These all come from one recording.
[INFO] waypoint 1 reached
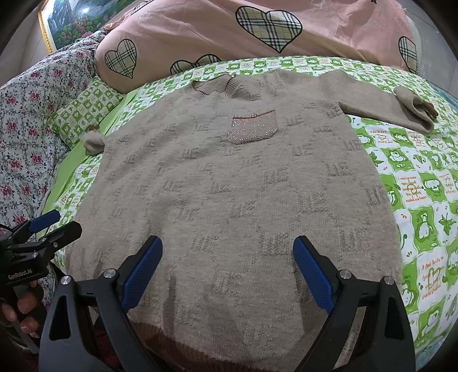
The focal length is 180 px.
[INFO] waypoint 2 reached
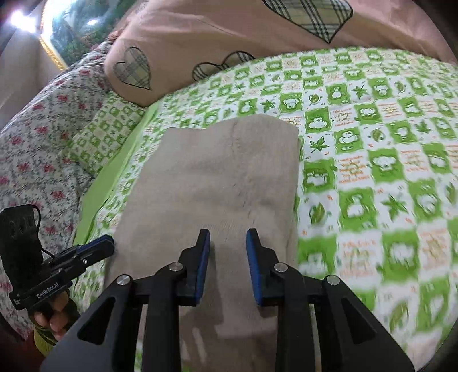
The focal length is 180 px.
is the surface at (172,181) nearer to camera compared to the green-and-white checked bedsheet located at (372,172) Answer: No.
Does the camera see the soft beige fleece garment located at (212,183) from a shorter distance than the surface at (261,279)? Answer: No.
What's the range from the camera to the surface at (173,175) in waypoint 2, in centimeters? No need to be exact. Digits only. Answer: 21
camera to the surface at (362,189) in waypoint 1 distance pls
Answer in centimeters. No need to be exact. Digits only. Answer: 13
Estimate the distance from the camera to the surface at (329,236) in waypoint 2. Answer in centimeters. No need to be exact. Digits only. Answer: 14
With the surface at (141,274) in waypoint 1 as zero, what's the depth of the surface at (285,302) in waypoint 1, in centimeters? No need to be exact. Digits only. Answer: 2
